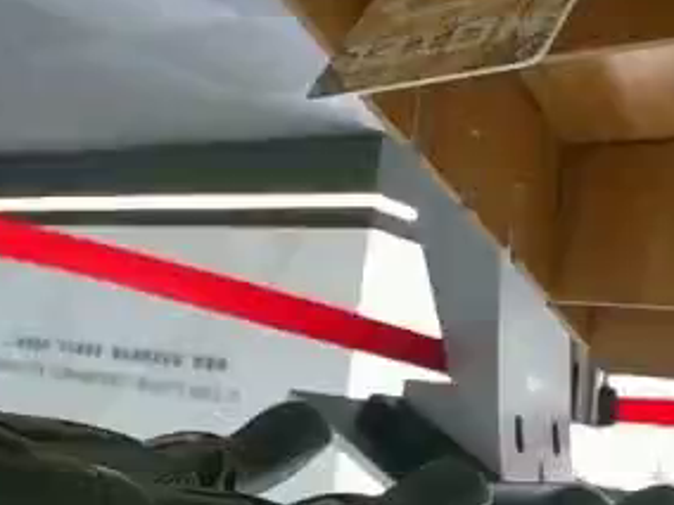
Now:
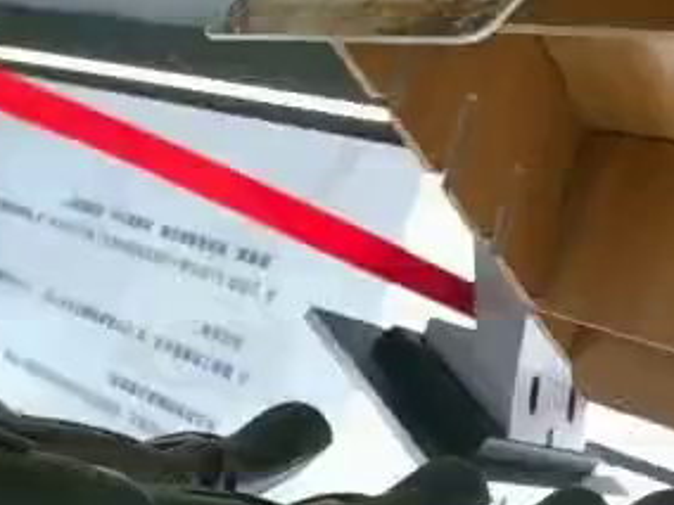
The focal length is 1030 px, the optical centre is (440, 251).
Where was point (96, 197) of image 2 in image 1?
[40, 333]
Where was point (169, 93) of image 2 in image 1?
[111, 217]
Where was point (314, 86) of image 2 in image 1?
[242, 186]
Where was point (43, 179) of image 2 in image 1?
out of view
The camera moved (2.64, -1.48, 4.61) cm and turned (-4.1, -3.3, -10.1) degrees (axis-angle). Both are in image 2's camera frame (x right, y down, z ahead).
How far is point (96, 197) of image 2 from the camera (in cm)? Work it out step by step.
In image 1: (40, 333)
Lens distortion: small
Without the rotation = (40, 333) rotated by (4.1, 3.3, 10.1) degrees = (105, 194)
Shift in x = 105 − 96 = 9 px, too small to triangulate
Estimated depth ≈ 418.5 cm
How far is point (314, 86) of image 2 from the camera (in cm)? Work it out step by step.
In image 1: (242, 186)
Lens distortion: small
Without the rotation = (242, 186) rotated by (4.1, 3.3, 10.1) degrees = (322, 84)
Shift in x = 322 − 314 = 8 px, too small to triangulate
Estimated depth ≈ 370.4 cm
